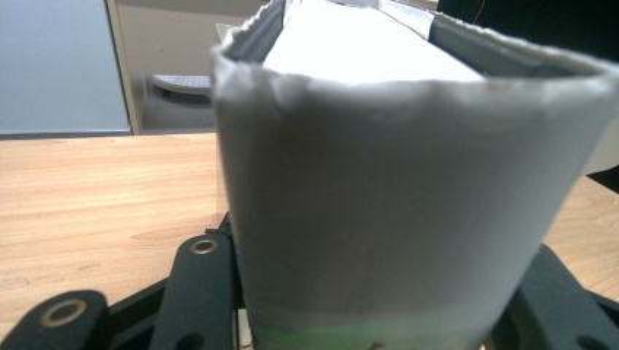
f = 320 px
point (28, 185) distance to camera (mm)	298
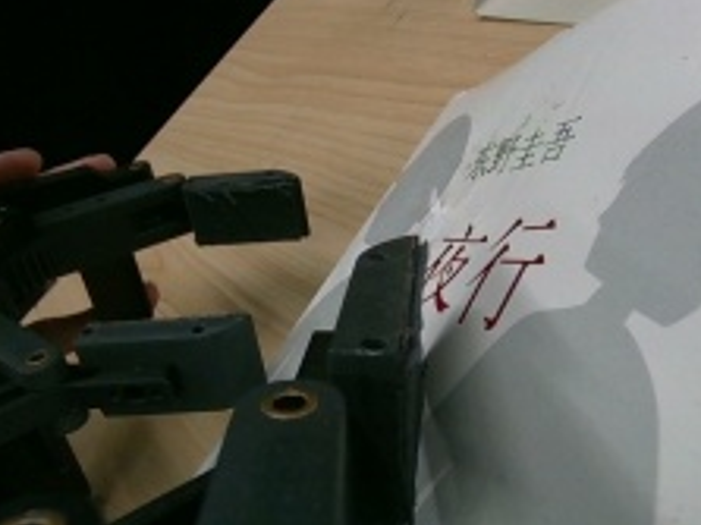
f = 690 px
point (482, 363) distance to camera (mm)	97
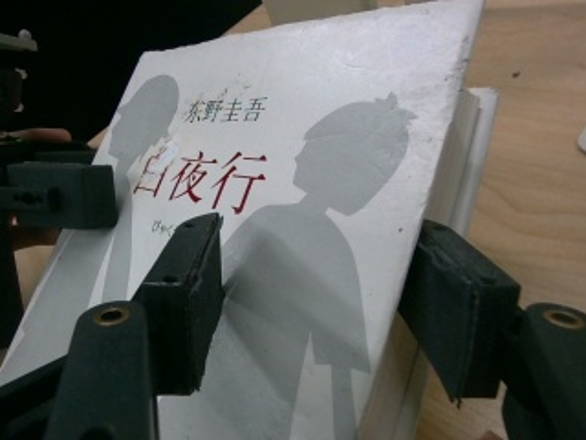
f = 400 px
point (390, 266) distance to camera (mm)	82
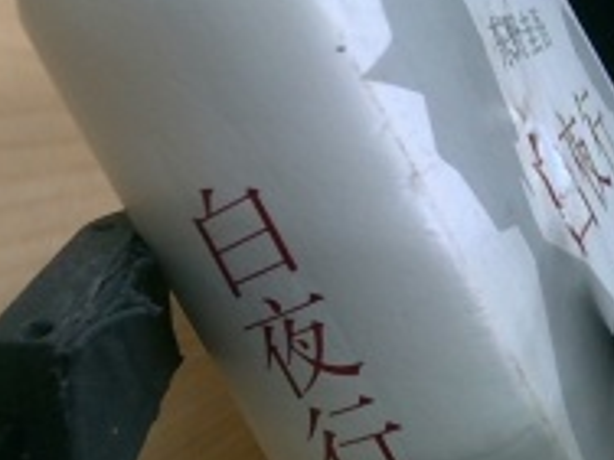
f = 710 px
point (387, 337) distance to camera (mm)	77
